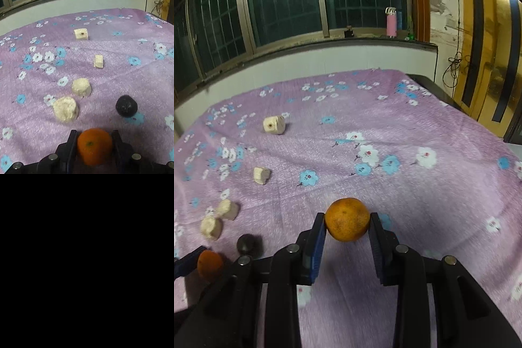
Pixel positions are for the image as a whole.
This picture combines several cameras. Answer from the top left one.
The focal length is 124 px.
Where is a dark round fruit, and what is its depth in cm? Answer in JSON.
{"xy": [126, 108], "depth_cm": 12.5}
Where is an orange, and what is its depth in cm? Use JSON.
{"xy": [95, 149], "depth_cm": 9.1}
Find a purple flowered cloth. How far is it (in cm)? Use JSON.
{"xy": [136, 78], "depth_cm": 17.0}
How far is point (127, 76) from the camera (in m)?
0.172
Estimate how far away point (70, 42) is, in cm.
22.9
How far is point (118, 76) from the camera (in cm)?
17.3
